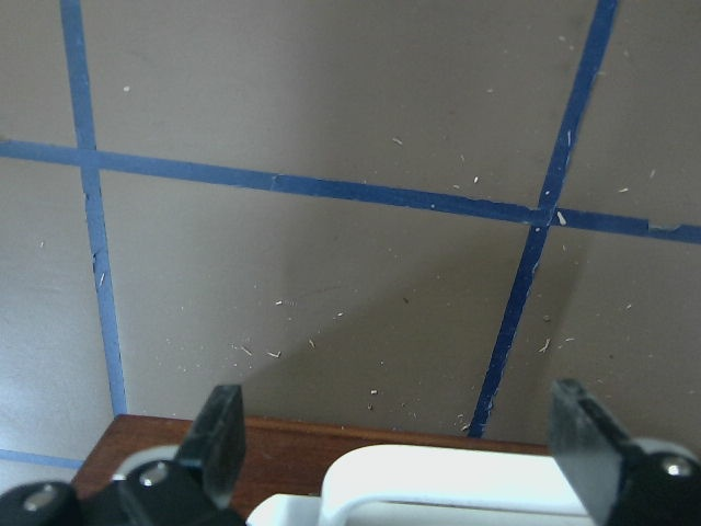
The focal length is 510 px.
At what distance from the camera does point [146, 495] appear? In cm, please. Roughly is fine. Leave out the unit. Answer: 9
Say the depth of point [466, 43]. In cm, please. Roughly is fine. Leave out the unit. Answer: 23
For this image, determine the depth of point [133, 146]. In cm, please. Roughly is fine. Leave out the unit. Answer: 26
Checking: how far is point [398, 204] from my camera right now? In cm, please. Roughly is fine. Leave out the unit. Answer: 27
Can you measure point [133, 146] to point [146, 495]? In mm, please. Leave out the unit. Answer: 215
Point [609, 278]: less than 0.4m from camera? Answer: yes
